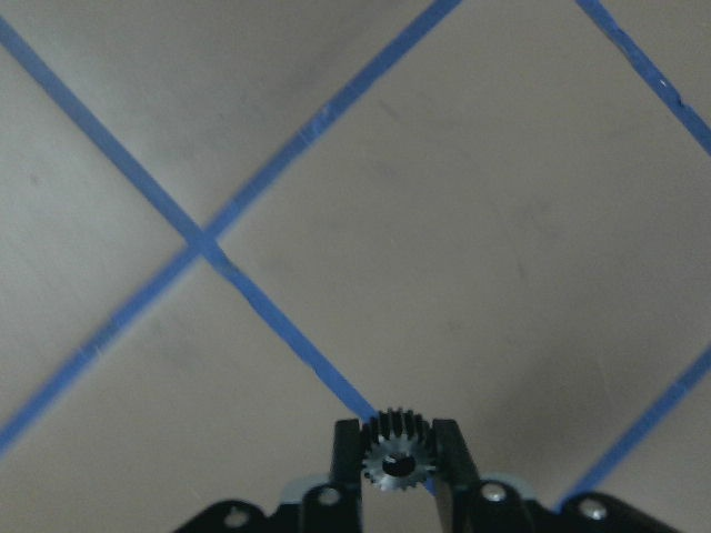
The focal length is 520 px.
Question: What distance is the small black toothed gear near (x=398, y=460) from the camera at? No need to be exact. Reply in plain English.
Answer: The small black toothed gear near (x=398, y=460) is at a depth of 0.14 m.

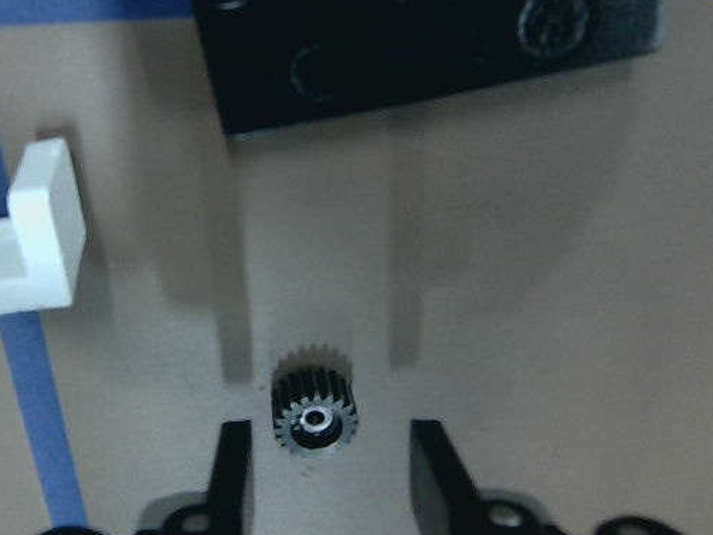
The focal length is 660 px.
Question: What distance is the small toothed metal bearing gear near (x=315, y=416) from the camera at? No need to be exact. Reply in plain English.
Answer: The small toothed metal bearing gear near (x=315, y=416) is at a depth of 0.17 m.

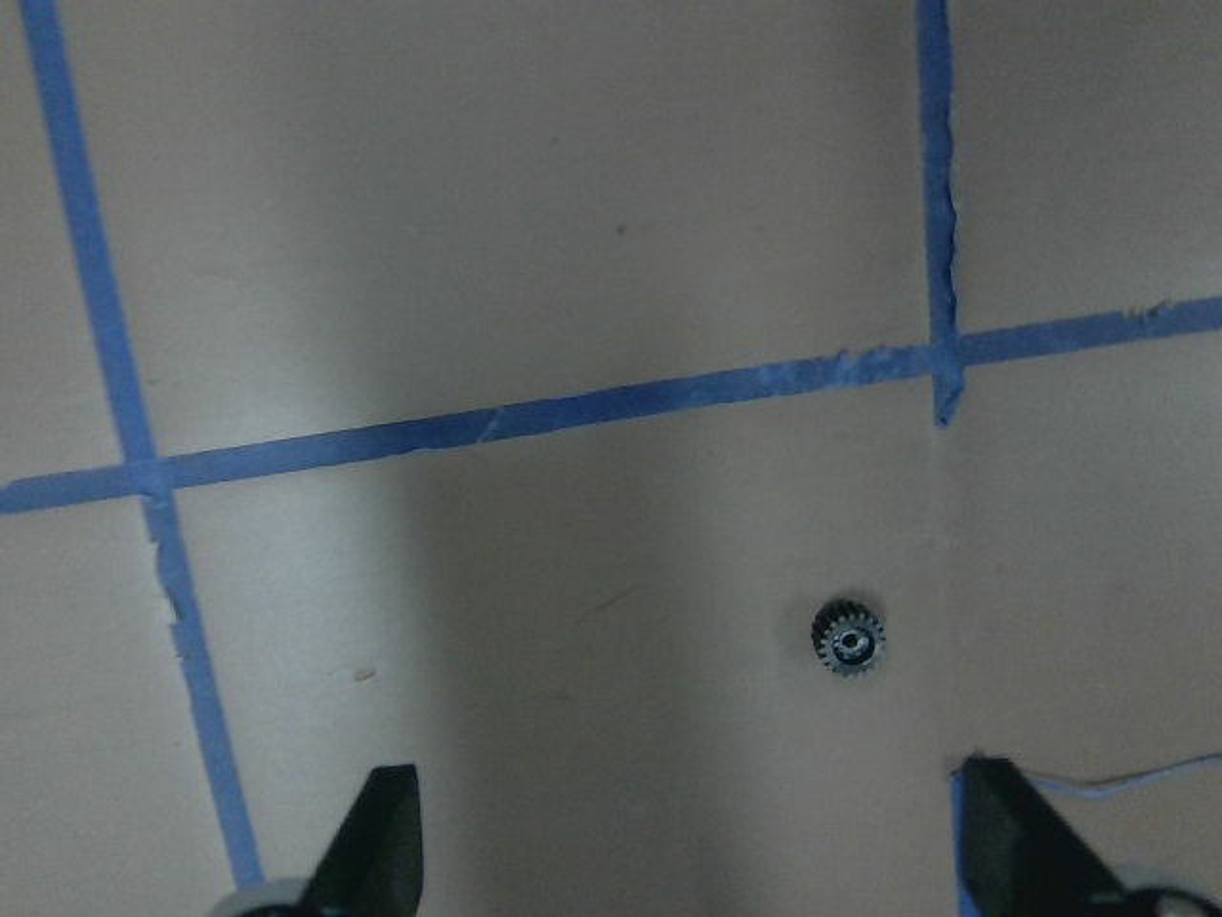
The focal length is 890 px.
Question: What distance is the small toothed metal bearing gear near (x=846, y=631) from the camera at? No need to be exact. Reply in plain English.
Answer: The small toothed metal bearing gear near (x=846, y=631) is at a depth of 0.28 m.

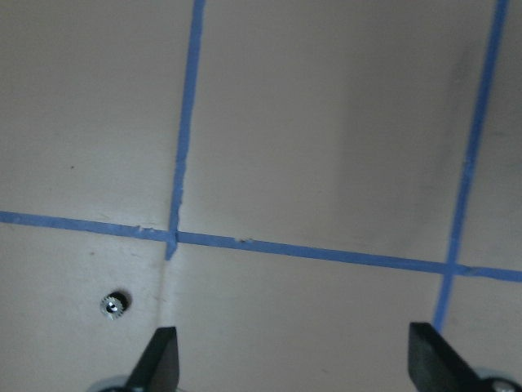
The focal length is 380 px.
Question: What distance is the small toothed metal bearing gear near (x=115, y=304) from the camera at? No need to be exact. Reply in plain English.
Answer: The small toothed metal bearing gear near (x=115, y=304) is at a depth of 0.34 m.

